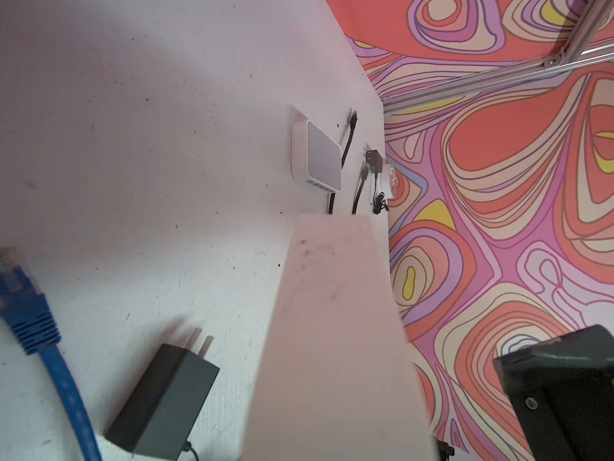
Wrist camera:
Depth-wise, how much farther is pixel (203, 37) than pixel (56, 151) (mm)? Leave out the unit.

75

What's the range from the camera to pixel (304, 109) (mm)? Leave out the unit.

349

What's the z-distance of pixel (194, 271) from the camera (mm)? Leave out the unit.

202

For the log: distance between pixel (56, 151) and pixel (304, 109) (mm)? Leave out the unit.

268

